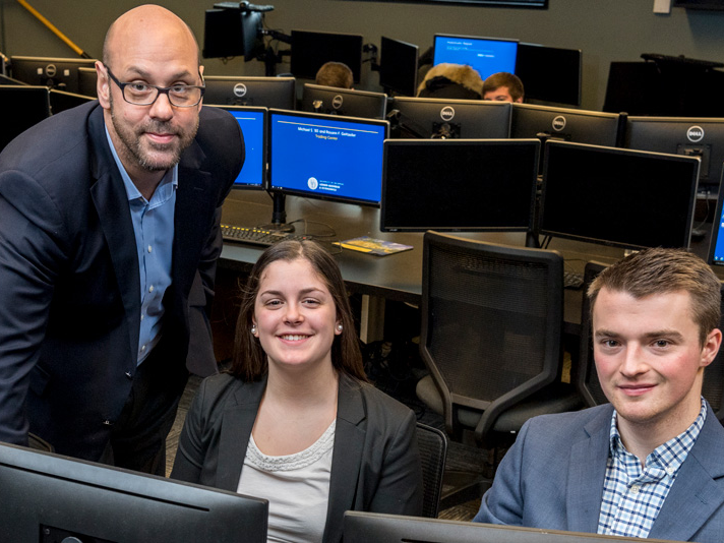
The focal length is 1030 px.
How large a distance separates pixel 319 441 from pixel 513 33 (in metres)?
6.19

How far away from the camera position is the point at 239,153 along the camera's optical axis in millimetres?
2250

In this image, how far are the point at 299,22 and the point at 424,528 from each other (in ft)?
26.0

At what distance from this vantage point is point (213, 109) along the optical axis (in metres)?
2.30

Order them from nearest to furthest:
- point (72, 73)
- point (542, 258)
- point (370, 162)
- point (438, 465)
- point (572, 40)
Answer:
point (438, 465), point (542, 258), point (370, 162), point (72, 73), point (572, 40)

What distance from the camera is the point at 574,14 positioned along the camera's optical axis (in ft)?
23.8

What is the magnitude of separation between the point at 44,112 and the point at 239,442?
311cm

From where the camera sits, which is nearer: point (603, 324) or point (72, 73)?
point (603, 324)

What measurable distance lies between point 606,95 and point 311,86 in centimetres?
272

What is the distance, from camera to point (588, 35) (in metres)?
7.23

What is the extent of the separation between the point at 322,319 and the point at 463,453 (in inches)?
74.4

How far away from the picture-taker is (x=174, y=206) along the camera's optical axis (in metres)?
2.05

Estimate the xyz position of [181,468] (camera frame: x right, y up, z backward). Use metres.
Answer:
(-0.34, -0.37, -1.95)

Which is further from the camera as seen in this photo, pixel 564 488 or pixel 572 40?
pixel 572 40

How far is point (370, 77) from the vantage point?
8312mm

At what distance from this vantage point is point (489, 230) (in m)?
3.58

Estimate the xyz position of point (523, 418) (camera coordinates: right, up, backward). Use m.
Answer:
(0.45, -0.41, -2.88)

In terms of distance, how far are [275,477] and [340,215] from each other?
247 cm

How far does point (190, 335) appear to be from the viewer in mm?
2217

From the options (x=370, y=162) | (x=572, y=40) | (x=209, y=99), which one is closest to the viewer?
(x=370, y=162)

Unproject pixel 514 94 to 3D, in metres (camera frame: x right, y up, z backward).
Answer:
(0.77, 0.90, -5.21)

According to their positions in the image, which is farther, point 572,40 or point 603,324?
point 572,40

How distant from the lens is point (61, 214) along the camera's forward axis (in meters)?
1.77
